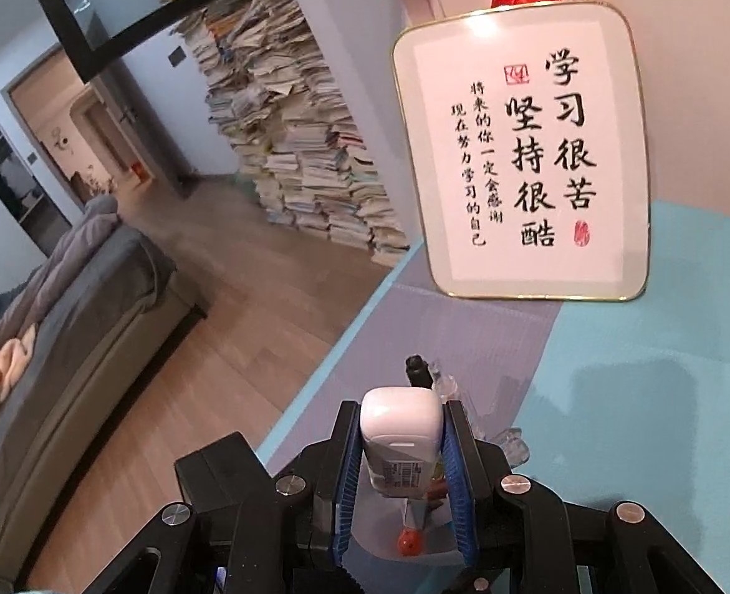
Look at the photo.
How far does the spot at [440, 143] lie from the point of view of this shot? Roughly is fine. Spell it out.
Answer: two hundred eighty-nine millimetres
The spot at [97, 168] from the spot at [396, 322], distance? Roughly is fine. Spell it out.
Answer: five thousand four hundred fifty-two millimetres
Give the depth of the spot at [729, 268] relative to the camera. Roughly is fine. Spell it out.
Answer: two hundred twenty-eight millimetres
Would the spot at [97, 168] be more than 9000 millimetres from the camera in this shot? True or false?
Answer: false
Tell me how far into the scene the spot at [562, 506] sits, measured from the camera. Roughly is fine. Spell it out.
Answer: sixty-three millimetres
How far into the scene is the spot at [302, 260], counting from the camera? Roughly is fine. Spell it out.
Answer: one thousand four hundred fifty-eight millimetres
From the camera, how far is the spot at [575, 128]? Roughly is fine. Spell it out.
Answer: two hundred thirty millimetres
